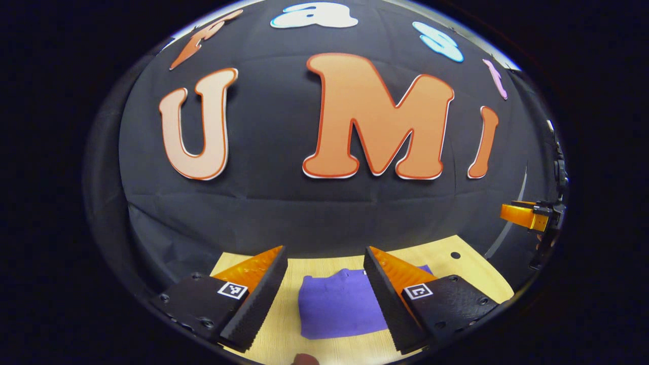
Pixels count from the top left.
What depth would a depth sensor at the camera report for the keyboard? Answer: Not in the image
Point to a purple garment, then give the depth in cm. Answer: column 339, row 309, 34.3 centimetres
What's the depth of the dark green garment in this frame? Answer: Not in frame
